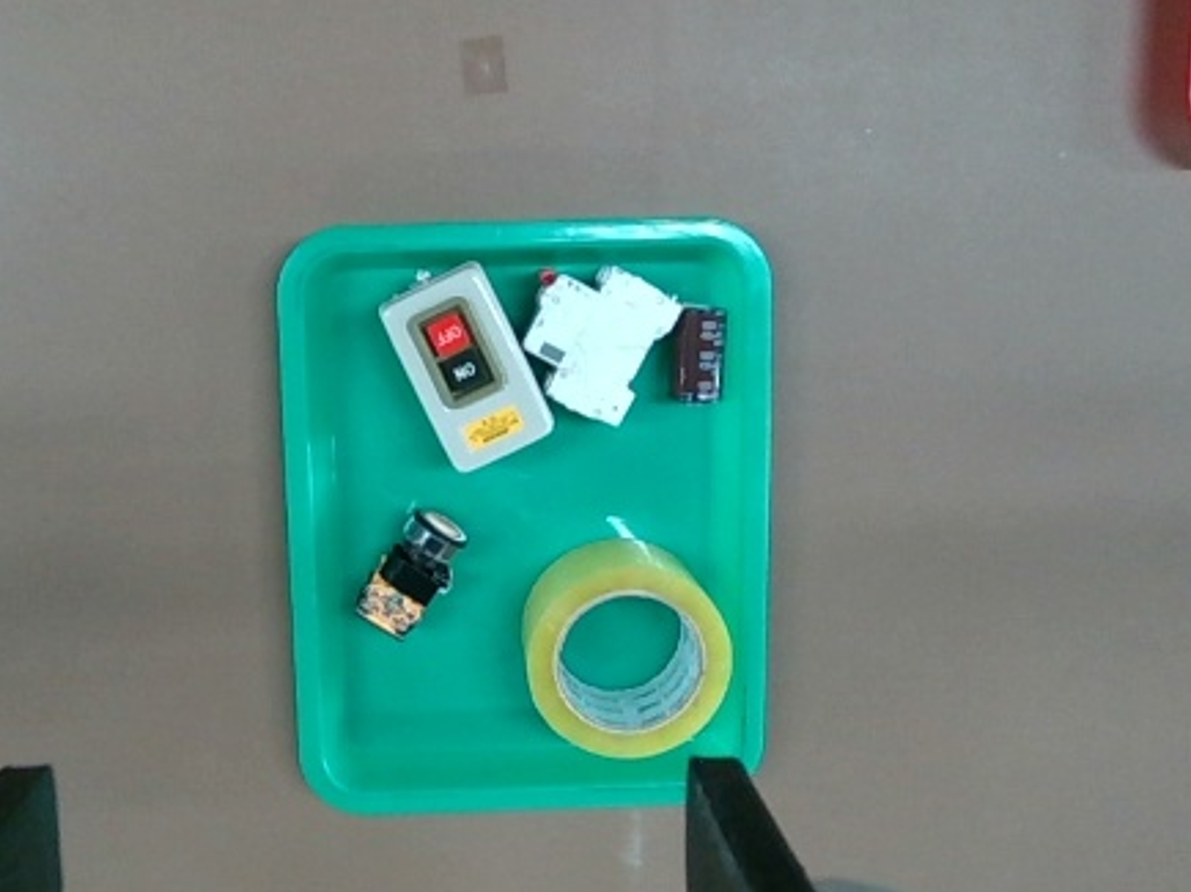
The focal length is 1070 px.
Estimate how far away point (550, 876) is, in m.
0.644
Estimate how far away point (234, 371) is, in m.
0.602
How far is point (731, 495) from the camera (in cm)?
61.2
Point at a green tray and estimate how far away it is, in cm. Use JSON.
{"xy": [421, 723], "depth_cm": 62.8}
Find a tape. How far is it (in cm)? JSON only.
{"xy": [646, 717], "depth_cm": 59.0}
